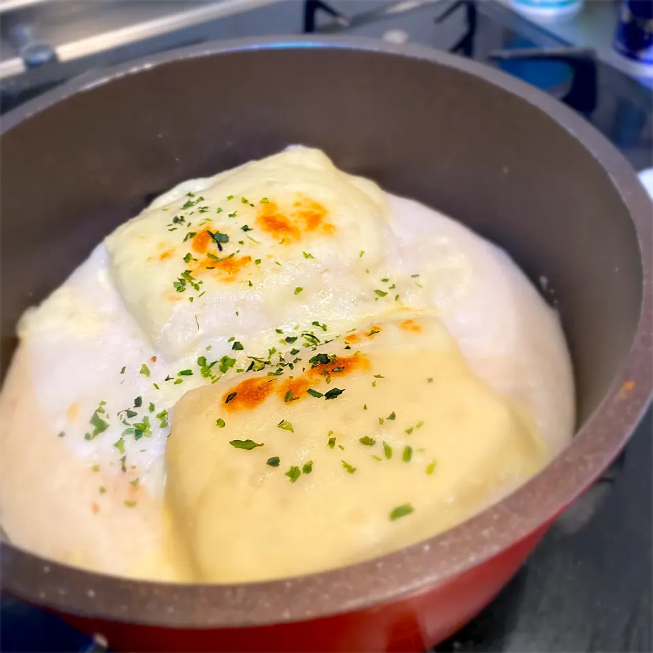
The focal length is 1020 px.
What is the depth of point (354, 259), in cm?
31.0
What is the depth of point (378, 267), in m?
0.318
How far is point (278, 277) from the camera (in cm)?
30.0
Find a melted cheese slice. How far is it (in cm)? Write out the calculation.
Location: (340, 454)
Edges: (169, 503), (517, 408)
Apparent span = sqrt((517 - 169)^2 + (503 - 408)^2) = 361 px
True span: about 9.0 cm
Depth = focal length * true span / apparent span = 1020 * 9.0 / 361 = 25.4 cm
